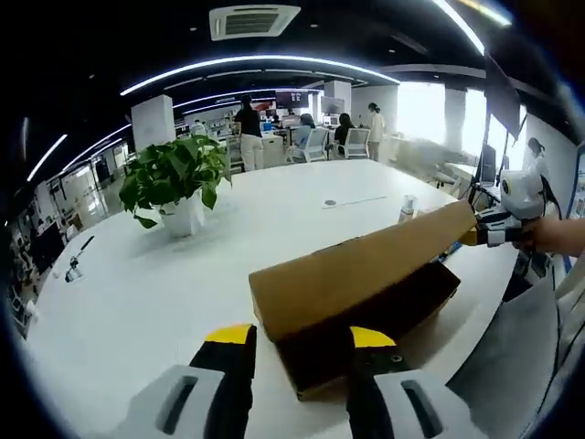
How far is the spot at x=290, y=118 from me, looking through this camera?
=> approximately 2.9 m
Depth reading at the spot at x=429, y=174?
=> approximately 2.4 m
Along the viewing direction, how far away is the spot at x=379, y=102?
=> approximately 4.3 m
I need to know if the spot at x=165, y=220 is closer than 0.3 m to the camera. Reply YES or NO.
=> NO
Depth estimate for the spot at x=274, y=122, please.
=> approximately 5.0 m
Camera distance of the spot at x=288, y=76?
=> approximately 4.3 m
